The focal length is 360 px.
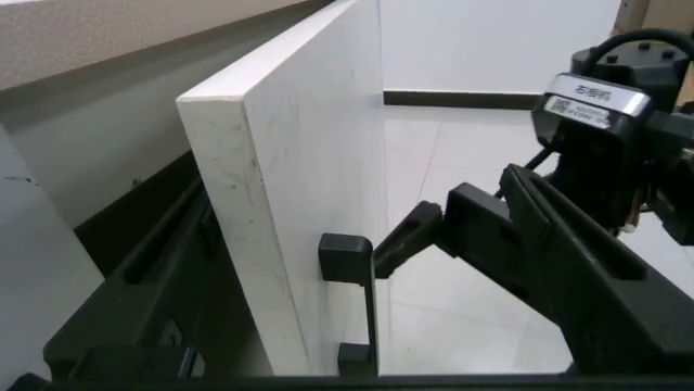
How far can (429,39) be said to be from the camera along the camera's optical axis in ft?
5.16

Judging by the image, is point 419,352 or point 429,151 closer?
point 419,352

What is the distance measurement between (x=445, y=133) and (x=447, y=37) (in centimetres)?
45.9

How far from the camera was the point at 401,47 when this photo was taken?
161.9cm

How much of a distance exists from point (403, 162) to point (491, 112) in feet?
1.95

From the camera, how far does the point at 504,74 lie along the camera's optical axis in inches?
61.27

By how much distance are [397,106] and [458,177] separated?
0.63m

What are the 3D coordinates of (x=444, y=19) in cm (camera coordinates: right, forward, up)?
(42.3, 151.5, 76.8)

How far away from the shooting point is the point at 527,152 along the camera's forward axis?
127.1 cm

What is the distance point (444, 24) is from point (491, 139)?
56.3cm

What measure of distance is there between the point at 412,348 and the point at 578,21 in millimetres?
1440

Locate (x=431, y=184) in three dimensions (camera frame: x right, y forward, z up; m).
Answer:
(0.275, 1.138, 0.048)

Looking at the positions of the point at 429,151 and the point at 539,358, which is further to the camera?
the point at 429,151

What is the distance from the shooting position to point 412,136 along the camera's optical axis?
4.609 ft

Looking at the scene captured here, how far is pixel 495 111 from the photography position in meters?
1.58

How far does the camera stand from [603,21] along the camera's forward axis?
137.5 centimetres

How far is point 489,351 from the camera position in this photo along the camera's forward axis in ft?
2.27

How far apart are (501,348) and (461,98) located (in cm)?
123.8

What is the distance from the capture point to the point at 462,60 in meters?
1.57

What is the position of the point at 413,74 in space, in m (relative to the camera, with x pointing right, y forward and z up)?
(0.318, 1.649, 0.577)
